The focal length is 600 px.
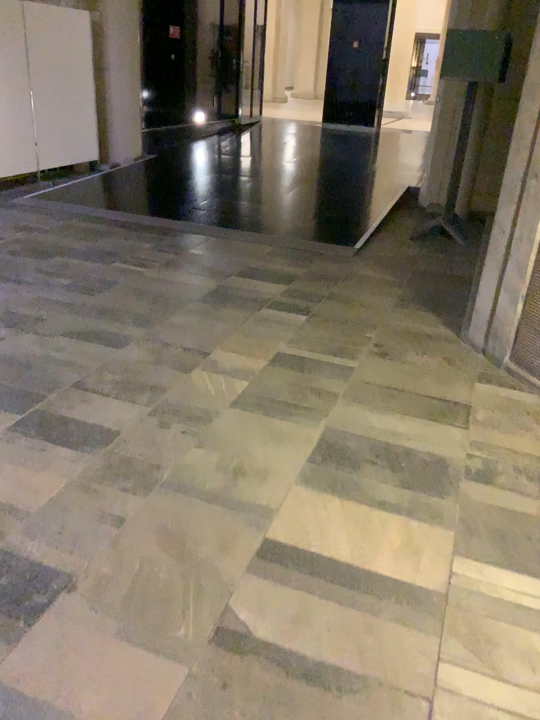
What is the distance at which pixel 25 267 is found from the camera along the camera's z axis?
174 inches

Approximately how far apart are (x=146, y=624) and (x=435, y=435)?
1511 millimetres

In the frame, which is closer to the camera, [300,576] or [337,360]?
[300,576]

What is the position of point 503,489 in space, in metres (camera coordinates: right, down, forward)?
(0.91, 0.53, 2.33)

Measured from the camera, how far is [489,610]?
1.78m

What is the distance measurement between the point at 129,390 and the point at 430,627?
5.59 ft

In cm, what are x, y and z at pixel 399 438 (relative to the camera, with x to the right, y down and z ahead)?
(57, 38, 261)

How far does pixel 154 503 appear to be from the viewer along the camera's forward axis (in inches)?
83.8

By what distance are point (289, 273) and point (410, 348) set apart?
1443 millimetres

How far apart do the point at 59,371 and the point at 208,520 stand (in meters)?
1.31

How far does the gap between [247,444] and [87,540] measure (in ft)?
2.58

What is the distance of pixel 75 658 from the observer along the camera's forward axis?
1.55 metres

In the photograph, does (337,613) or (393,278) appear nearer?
(337,613)

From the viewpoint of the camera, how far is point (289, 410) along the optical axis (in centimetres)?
277

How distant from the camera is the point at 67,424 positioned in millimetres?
2549

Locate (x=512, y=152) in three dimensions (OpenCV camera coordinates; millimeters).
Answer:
(1212, -999, 2984)

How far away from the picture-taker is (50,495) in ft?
7.01

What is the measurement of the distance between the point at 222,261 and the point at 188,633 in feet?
11.6

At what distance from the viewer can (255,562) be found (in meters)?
1.90

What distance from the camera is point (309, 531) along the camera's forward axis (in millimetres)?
2041

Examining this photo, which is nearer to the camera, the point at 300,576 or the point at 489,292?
the point at 300,576

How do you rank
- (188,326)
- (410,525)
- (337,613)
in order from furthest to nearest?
1. (188,326)
2. (410,525)
3. (337,613)

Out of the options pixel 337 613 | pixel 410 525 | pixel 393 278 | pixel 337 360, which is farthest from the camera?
pixel 393 278
